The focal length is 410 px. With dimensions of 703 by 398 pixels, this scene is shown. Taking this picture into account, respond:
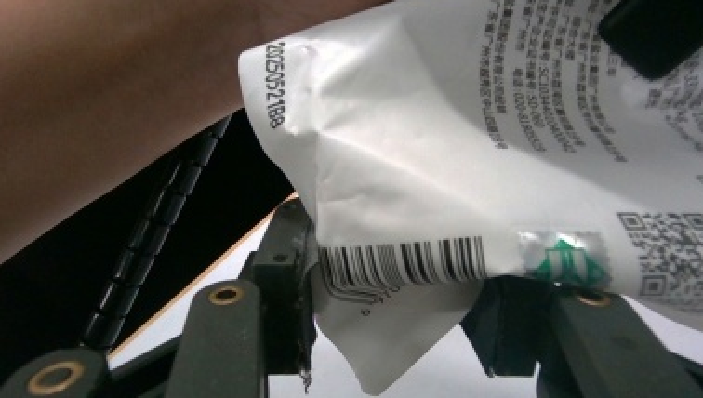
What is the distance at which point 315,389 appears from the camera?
0.244 meters

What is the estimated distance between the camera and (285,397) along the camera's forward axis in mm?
247

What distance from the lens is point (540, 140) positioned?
0.074 metres

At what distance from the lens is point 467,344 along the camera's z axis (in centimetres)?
22.9

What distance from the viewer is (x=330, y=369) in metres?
0.253

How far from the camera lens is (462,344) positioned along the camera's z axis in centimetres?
23.2

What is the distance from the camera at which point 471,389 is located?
0.676 feet

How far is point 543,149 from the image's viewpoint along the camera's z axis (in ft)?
0.241
